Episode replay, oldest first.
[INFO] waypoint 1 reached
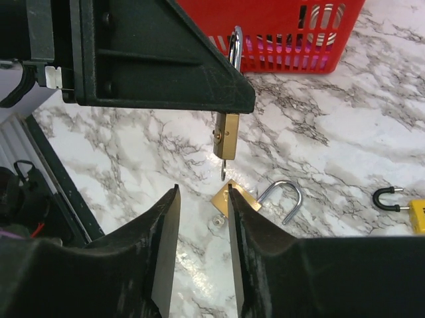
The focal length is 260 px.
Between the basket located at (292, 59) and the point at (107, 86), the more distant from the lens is the basket located at (292, 59).
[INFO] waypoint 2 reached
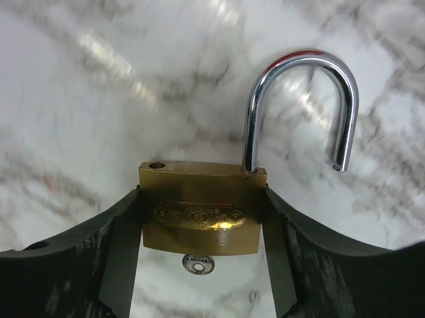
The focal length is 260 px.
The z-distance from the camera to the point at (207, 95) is 5.2 inches.
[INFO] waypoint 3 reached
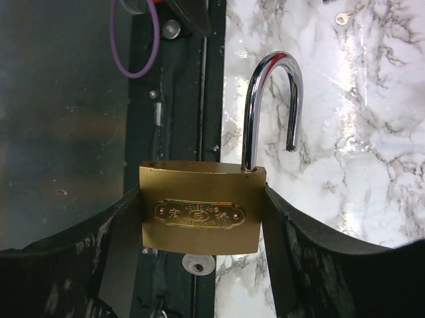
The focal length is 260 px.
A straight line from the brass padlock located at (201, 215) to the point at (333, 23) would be 12.3 inches long.
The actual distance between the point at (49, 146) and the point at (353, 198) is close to 19.8 inches.
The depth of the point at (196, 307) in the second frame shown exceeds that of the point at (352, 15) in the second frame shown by 3.0 inches.
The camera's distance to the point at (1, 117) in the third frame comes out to 20.9 inches.
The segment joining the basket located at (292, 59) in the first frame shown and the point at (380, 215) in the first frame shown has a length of 10.8 inches.
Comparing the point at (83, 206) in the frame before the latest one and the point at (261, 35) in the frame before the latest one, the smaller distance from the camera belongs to the point at (261, 35) in the frame before the latest one.
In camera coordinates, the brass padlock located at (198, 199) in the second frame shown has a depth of 5.3 inches.
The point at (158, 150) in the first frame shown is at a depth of 19.4 inches.
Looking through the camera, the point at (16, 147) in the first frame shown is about 23.6 inches away.
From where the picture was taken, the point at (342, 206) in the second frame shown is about 6.1 inches away.
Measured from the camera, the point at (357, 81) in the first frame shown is 17.3 inches away.
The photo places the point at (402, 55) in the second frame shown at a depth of 4.8 inches.
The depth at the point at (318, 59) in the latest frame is 12.8 inches.
